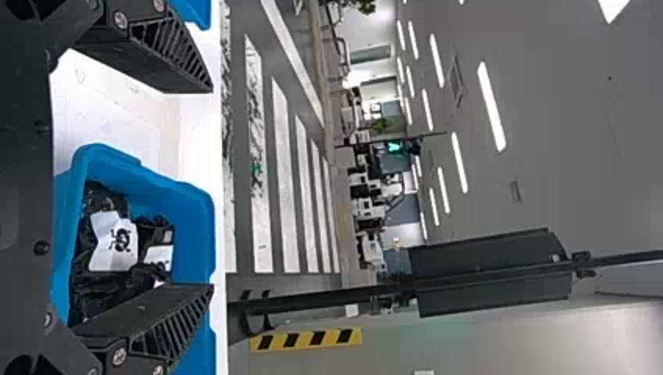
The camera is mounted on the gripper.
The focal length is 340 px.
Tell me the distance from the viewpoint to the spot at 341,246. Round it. ~718 cm.
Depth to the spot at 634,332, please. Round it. ~200 cm.
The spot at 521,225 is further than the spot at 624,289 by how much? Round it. ~177 cm.
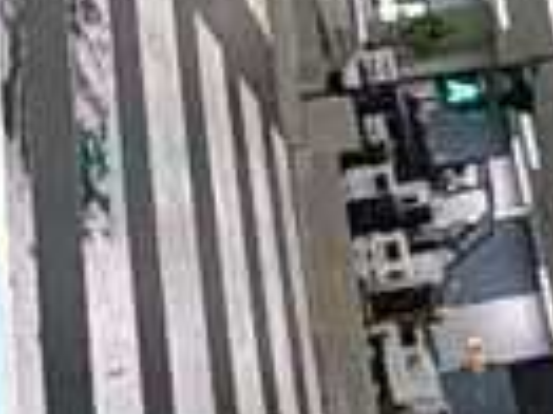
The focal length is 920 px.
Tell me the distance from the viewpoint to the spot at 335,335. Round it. ~728 cm.
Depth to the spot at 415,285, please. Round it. ~809 cm.
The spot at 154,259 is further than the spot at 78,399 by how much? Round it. ~88 cm.
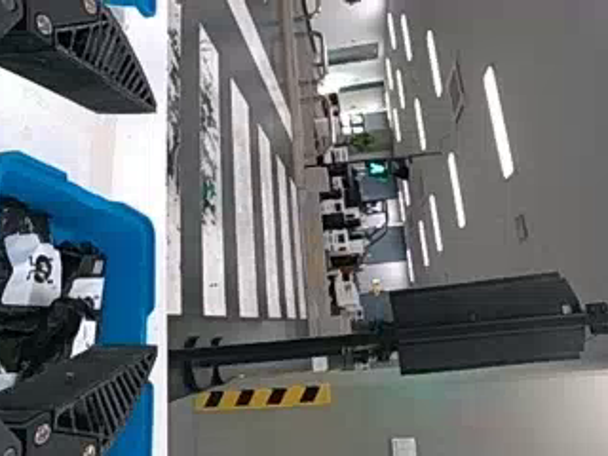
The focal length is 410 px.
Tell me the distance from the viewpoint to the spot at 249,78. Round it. ~466 cm.
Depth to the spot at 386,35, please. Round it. ~727 cm.
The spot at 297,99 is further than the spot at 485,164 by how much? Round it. ~207 cm.
